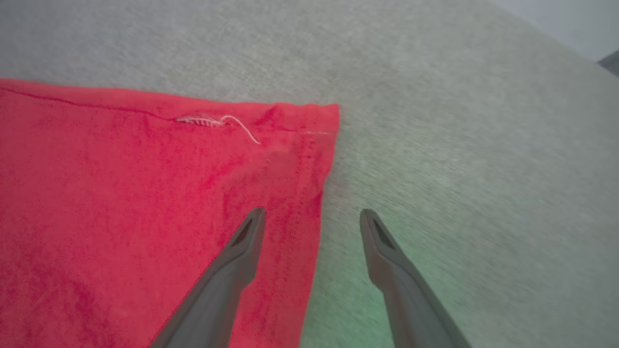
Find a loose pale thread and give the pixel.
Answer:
(243, 126)

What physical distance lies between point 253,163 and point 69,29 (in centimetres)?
14.7

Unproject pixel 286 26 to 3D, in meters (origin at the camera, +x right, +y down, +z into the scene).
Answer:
(-0.014, -0.092, 0.148)

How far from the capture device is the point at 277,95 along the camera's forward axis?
140 mm

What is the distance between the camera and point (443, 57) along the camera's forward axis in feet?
0.500

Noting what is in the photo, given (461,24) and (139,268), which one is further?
(461,24)

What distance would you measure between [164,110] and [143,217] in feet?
0.190

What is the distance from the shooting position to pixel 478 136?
14.5cm

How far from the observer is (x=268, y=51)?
0.144 metres

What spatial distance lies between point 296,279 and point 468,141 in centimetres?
12.9

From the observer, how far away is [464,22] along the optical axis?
160 millimetres

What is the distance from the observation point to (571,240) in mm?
140

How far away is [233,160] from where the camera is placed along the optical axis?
0.129 metres

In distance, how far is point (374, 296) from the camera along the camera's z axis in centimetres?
12.7

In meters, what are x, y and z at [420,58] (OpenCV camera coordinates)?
(0.072, -0.073, 0.151)

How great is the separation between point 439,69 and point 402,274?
0.446 ft
